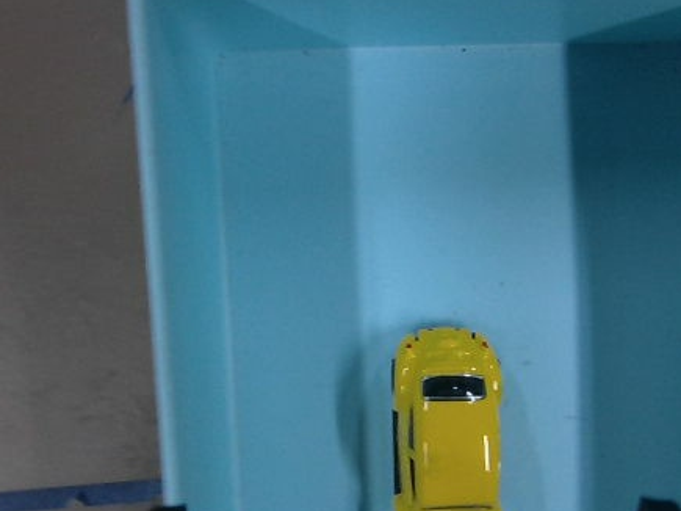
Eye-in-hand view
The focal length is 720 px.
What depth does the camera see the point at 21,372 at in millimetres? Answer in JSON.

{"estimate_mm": 326}

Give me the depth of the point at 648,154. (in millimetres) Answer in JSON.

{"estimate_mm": 321}

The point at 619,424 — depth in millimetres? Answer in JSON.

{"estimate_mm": 330}

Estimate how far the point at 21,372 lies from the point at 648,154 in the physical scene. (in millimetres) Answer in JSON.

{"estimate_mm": 297}

